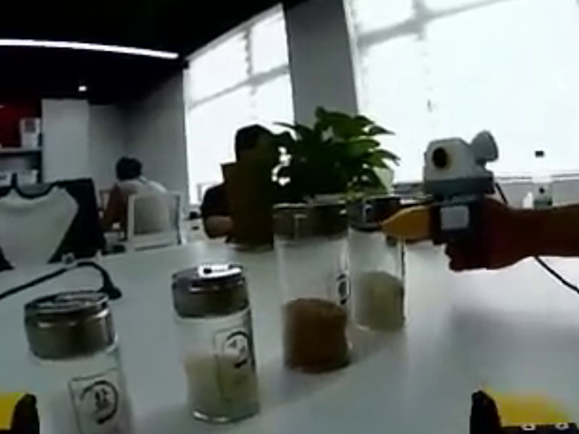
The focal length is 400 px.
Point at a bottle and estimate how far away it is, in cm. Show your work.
Position in the image: (310, 231)
Endpoints: (282, 289), (348, 286)
Span in the image = sqrt((348 - 282)^2 + (289 - 286)^2) = 66 px
Physical span: about 4.7 cm
Distance from the camera = focal length * physical span / span in the image = 400 * 4.7 / 66 = 28.5 cm
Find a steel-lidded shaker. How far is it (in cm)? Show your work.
Position in the image: (210, 293)
Endpoints: (184, 347), (252, 338)
Span in the image = sqrt((252 - 184)^2 + (347 - 338)^2) = 69 px
Physical span: about 3.8 cm
Distance from the camera = focal length * physical span / span in the image = 400 * 3.8 / 69 = 22.0 cm
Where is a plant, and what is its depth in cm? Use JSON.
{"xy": [334, 155], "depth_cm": 98.6}
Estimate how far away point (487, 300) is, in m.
0.382
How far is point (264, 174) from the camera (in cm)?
109.3
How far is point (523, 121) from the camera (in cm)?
190.6
